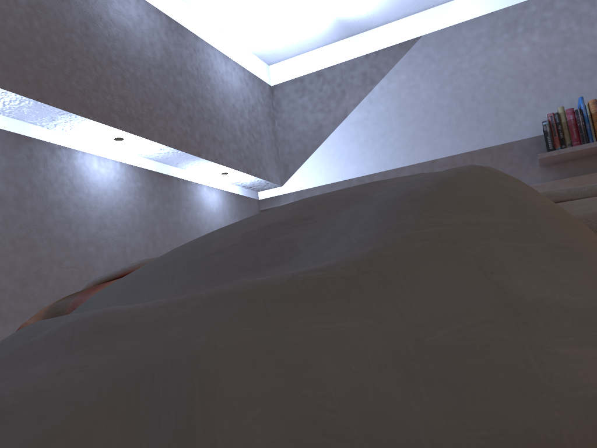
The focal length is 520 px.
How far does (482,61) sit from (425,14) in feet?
1.83

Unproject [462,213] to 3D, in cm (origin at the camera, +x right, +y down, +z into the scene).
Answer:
(10, -1, 32)

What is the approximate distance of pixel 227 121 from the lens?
3.46 meters

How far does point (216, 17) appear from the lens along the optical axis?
3.43 metres

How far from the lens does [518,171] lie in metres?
3.26

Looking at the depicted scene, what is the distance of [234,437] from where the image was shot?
21cm

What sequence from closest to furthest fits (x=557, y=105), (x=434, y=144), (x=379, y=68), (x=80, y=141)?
(x=80, y=141) < (x=557, y=105) < (x=434, y=144) < (x=379, y=68)

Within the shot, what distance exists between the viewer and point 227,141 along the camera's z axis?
3402 millimetres

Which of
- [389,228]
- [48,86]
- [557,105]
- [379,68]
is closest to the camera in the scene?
[389,228]

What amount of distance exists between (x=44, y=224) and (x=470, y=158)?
2.55m

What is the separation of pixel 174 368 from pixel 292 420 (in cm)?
6

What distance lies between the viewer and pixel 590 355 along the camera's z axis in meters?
0.24

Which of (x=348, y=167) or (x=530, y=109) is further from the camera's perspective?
(x=348, y=167)

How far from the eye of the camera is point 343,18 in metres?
3.62

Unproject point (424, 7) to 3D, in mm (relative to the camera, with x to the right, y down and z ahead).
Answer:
(880, -1509, 3603)

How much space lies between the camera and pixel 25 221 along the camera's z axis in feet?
7.33

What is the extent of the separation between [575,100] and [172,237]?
2585mm

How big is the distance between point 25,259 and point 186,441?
2287 millimetres

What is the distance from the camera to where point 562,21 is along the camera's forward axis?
3.24m

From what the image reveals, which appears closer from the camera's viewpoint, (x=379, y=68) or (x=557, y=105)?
(x=557, y=105)

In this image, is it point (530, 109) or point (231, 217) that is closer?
point (530, 109)

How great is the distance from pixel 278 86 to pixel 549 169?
2089 millimetres

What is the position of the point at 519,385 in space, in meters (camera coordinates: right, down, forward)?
(0.10, 0.07, 0.23)
